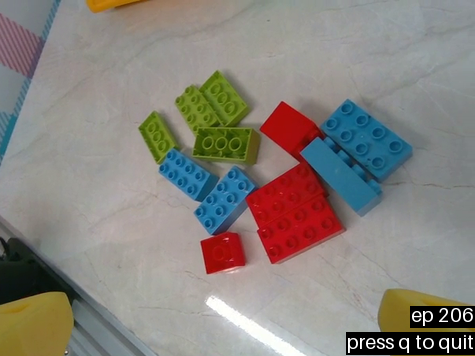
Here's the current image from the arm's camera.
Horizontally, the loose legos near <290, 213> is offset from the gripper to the right.
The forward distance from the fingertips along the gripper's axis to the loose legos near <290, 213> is 15.3cm.
